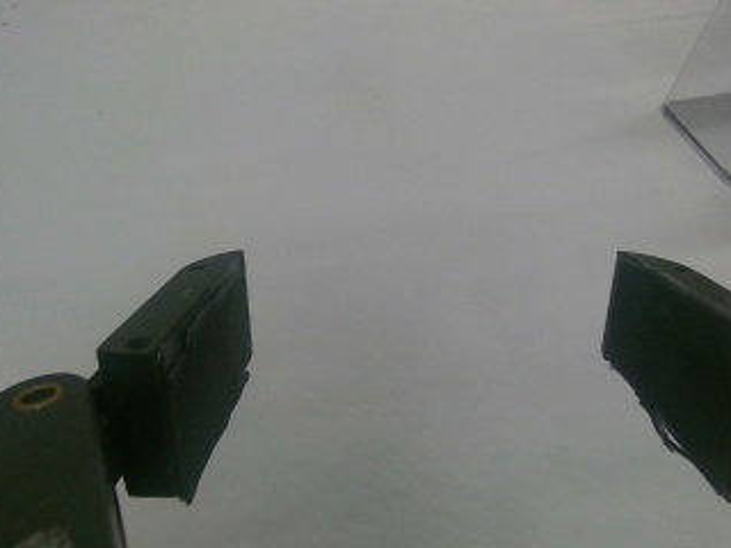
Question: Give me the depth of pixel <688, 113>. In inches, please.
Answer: 8.7

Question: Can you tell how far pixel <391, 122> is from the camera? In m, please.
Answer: 0.222

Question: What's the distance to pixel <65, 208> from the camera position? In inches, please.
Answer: 7.5

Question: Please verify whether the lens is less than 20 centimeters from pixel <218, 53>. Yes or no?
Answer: No.

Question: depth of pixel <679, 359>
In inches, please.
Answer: 3.0

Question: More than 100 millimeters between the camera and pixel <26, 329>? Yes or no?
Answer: Yes.

